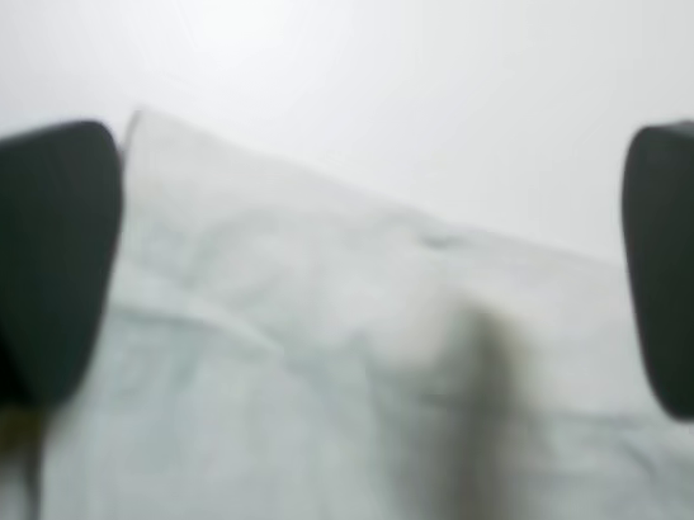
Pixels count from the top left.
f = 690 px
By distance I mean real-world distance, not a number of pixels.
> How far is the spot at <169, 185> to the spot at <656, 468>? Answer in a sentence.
They're about 14.5 cm apart.
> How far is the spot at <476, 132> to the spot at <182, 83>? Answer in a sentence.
They're about 7.7 cm apart.
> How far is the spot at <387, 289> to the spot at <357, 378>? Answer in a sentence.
They're about 2.3 cm apart.
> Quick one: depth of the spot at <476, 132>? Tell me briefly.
18.3 cm.
